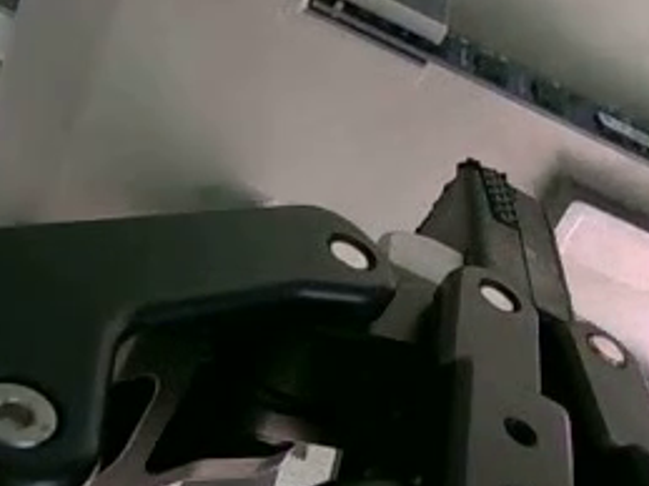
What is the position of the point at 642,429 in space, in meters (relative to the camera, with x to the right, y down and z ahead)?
(0.037, 0.021, 0.111)

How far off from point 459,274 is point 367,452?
0.088 feet

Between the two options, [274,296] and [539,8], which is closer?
[274,296]

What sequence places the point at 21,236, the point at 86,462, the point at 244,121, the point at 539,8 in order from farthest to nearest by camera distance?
the point at 244,121 > the point at 539,8 > the point at 21,236 > the point at 86,462

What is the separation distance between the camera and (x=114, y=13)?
25.0 cm

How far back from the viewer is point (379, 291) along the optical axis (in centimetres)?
12.2

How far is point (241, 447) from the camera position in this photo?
115mm

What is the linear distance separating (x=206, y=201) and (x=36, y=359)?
7.51 inches

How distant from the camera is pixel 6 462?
73mm

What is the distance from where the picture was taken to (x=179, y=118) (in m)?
0.262

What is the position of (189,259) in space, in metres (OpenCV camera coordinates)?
(-0.014, 0.002, 0.105)

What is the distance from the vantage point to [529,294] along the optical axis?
0.135m

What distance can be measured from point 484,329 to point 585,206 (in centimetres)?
14.2

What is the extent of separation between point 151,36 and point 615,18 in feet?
0.371

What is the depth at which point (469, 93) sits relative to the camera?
248 millimetres

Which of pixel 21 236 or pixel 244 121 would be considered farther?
pixel 244 121

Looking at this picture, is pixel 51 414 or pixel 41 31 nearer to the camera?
pixel 51 414

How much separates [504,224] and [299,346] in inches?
2.04

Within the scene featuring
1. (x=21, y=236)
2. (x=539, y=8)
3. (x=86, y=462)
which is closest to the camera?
(x=86, y=462)

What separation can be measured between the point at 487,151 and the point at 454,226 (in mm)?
105

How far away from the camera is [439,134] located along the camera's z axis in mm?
255

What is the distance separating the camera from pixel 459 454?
87 millimetres

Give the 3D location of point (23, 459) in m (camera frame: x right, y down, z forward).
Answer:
(-0.022, 0.016, 0.074)
